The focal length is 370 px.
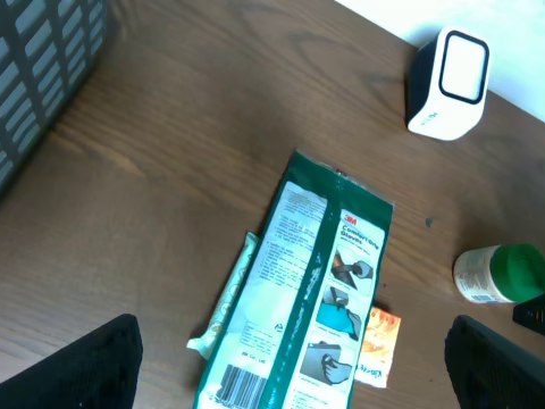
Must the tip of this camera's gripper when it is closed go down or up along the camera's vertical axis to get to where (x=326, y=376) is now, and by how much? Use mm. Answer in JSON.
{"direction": "down", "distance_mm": 123}

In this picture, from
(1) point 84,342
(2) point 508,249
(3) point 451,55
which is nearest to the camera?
(1) point 84,342

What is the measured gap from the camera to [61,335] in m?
0.321

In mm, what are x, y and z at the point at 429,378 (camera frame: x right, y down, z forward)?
(183, 202, 416)

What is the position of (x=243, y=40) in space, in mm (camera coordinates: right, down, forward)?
(-35, -203, 458)

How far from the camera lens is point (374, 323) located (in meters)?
0.381

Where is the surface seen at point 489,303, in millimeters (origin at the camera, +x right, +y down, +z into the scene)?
(288, 131, 470)

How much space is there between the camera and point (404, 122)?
507mm

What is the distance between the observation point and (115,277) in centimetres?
34.5

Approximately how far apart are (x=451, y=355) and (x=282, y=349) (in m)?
0.259

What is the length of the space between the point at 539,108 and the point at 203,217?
57.9cm

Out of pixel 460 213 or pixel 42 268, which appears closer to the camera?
pixel 42 268

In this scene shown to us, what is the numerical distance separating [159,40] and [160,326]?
31.0 cm

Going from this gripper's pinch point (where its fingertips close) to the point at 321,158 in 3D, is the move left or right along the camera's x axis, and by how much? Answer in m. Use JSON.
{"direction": "right", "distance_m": 0.057}

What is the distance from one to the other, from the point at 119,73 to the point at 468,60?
0.423 meters

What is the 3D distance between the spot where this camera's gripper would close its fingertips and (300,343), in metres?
0.260

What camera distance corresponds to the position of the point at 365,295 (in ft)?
1.245

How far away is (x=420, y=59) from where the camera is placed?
19.35 inches

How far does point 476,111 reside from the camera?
0.468 m

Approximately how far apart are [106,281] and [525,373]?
1.126 feet

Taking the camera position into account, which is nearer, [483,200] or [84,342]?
[84,342]

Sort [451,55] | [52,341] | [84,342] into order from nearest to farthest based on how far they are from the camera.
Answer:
1. [84,342]
2. [52,341]
3. [451,55]

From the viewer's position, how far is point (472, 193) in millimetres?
512

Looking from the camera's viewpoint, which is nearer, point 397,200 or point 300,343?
point 300,343

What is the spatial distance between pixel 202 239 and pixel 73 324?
0.134m

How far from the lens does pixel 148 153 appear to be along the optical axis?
0.385 meters

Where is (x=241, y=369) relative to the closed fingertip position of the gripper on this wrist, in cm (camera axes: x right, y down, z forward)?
(-3.0, 10.7, 22.0)
